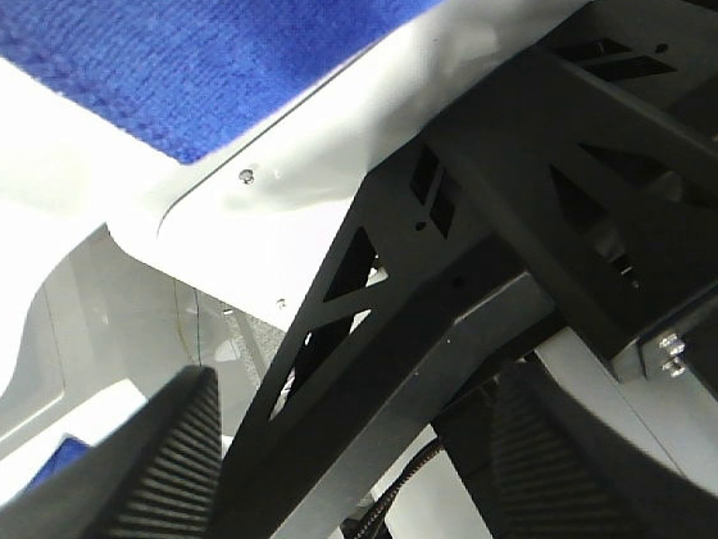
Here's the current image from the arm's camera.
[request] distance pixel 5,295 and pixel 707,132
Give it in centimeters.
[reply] 28.0 cm
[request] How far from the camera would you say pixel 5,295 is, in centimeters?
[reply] 13.1 cm
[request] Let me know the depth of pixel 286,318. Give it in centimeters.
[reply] 52.8 cm
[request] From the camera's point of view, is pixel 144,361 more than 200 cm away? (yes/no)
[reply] no
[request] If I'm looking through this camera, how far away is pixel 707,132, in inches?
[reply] 11.1 in
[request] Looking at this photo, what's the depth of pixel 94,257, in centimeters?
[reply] 83.2 cm
